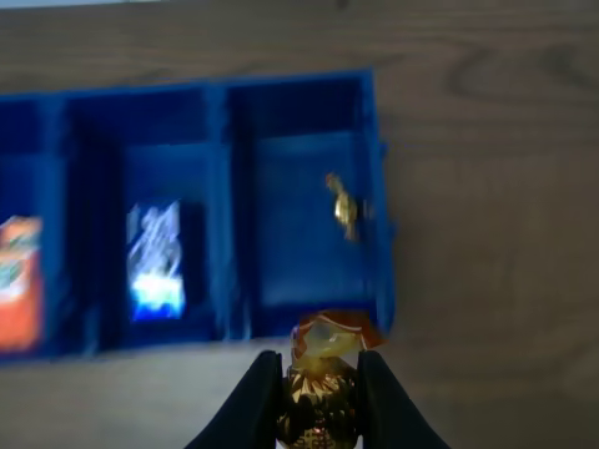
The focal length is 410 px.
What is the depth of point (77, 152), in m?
0.256
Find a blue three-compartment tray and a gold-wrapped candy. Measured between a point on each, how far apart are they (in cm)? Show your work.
Blue three-compartment tray: pixel (222, 147), depth ≈ 24.5 cm
Gold-wrapped candy: pixel (313, 397), depth ≈ 7.8 cm
Difference in the image plane ≈ 10.1 cm
Depth difference = 24.5 − 7.8 = 16.7 cm
Total distance = √(difference in the image plane² + depth difference²) = √(10.1² + 16.7²) = 19.5 cm
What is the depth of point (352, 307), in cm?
30.9
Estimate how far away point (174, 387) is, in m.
0.297
